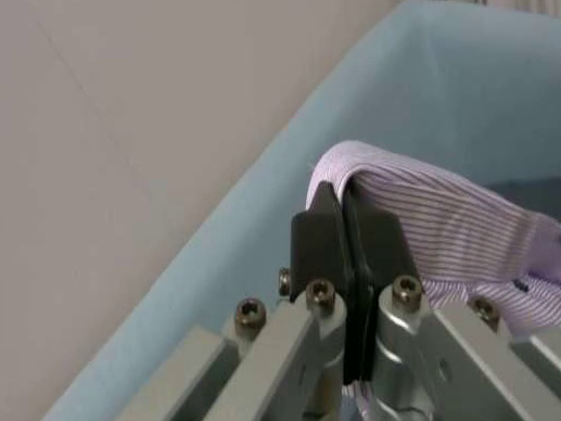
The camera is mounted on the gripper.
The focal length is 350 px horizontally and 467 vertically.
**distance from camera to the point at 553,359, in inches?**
2.7

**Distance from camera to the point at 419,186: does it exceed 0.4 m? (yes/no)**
no

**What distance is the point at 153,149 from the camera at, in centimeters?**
66.1

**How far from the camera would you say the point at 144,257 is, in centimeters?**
68.0

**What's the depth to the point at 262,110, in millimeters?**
760

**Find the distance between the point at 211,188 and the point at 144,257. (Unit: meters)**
0.161

